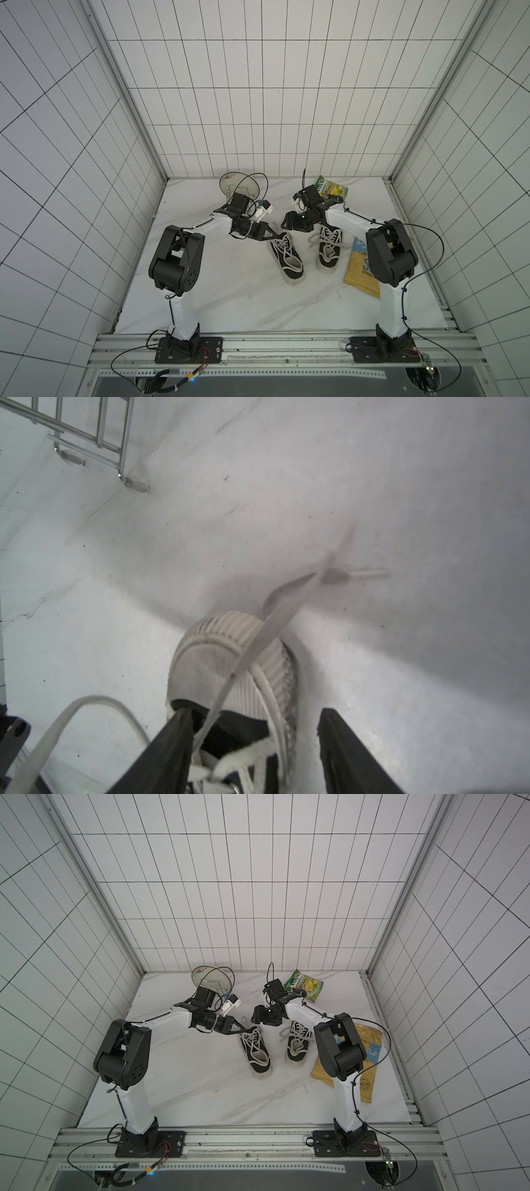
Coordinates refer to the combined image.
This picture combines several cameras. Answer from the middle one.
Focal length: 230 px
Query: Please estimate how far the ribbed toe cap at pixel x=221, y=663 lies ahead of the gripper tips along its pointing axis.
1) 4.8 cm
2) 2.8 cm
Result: 2) 2.8 cm
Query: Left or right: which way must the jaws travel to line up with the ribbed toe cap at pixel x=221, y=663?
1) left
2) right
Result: 1) left
